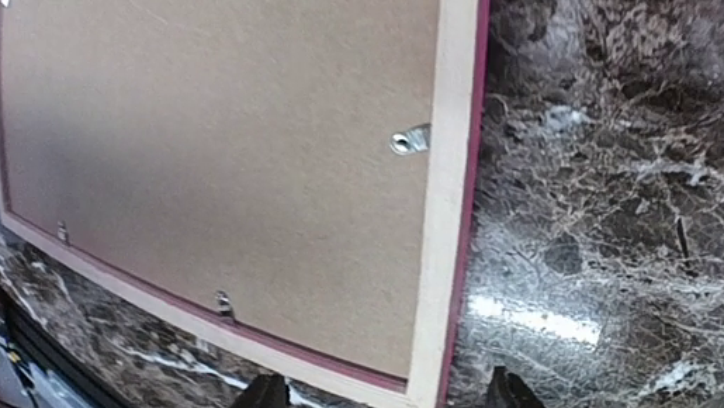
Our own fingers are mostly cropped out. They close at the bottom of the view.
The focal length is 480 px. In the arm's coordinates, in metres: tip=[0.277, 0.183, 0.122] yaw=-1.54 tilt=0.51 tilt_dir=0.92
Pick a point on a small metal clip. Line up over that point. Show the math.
Small metal clip: pixel (412, 141)
Where the gripper would land: (492, 245)
Offset right in the image: about -0.032 m
Offset up in the image: about 0.043 m
Image right, in the arm's axes = (cos(yaw), sin(yaw)) = (cos(-1.54), sin(-1.54)) = (0.031, -1.000)
Image up, in the arm's axes = (-sin(yaw), cos(yaw)) = (1.000, 0.031)
Move = offset right * image right + offset up * image up = -0.032 * (0.031, -1.000) + 0.043 * (1.000, 0.031) = (0.042, 0.033) m
Goal = tip + move = (0.277, 0.183) + (0.042, 0.033) = (0.319, 0.216) m
Length of the move = sqrt(0.042^2 + 0.033^2) = 0.053 m
Lined up already (within 0.02 m)? 0.053 >= 0.02, so no
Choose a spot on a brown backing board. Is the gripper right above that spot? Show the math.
Brown backing board: pixel (218, 38)
Where the gripper would land: (492, 245)
Offset right in the image: about -0.133 m
Offset up in the image: about 0.091 m
Image right, in the arm's axes = (cos(yaw), sin(yaw)) = (cos(-1.54), sin(-1.54)) = (0.031, -1.000)
Image up, in the arm's axes = (-sin(yaw), cos(yaw)) = (1.000, 0.031)
Move = offset right * image right + offset up * image up = -0.133 * (0.031, -1.000) + 0.091 * (1.000, 0.031) = (0.087, 0.136) m
Goal = tip + move = (0.277, 0.183) + (0.087, 0.136) = (0.364, 0.319) m
Length of the move = sqrt(0.087^2 + 0.136^2) = 0.161 m
Lined up (within 0.02 m)? 0.161 >= 0.02, so no
